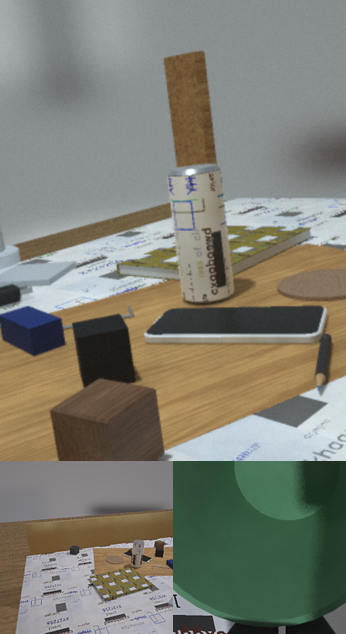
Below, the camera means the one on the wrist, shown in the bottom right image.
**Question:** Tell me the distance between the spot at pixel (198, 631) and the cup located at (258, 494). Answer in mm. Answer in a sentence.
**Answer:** The distance of the spot at pixel (198, 631) from the cup located at (258, 494) is about 118 millimetres.

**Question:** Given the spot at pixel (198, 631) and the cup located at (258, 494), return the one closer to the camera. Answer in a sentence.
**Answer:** Checking the spot at pixel (198, 631) against the cup located at (258, 494), the one with less depth is the cup located at (258, 494).

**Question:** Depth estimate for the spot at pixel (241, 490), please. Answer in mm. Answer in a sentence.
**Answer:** The range from the camera to the spot at pixel (241, 490) is 179 millimetres.

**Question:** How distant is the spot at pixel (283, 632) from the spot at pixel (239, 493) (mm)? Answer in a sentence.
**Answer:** The 3D distance between the spot at pixel (239, 493) and the spot at pixel (283, 632) comes to 103 millimetres.

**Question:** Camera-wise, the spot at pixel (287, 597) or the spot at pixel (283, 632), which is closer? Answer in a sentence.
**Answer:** Of the spot at pixel (287, 597) and the spot at pixel (283, 632), the shallower in depth is the spot at pixel (287, 597).

